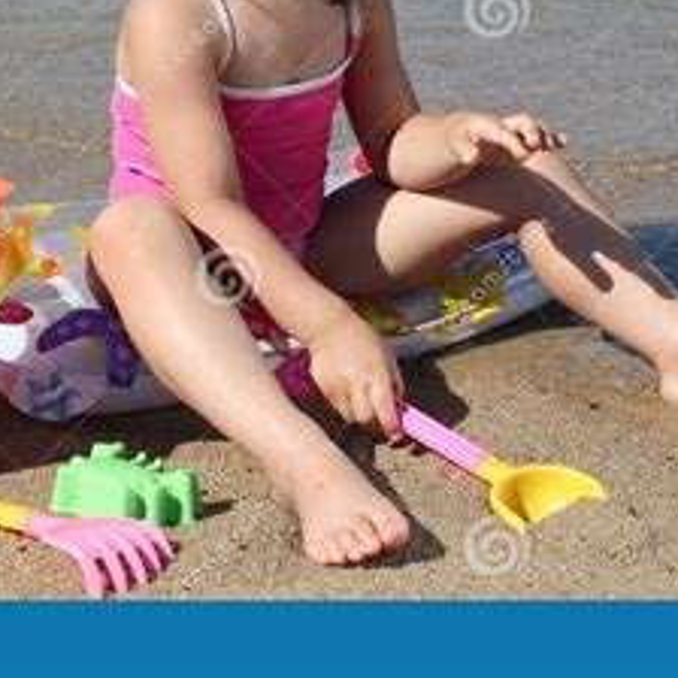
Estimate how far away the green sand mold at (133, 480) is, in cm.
283.0
